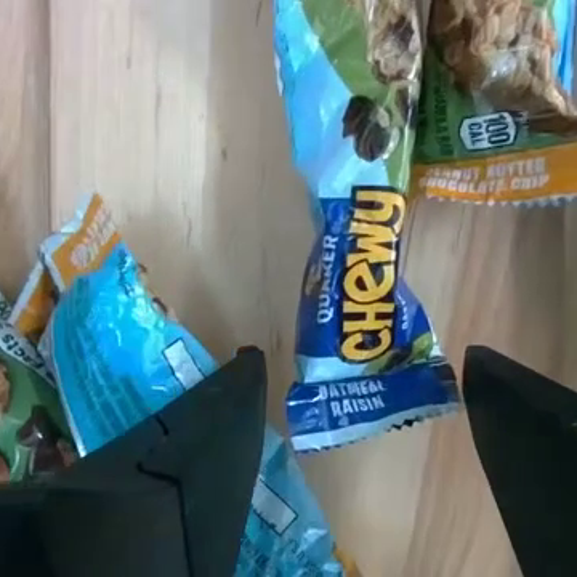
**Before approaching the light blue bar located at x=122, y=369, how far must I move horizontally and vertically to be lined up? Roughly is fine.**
2 in left, 0 in up

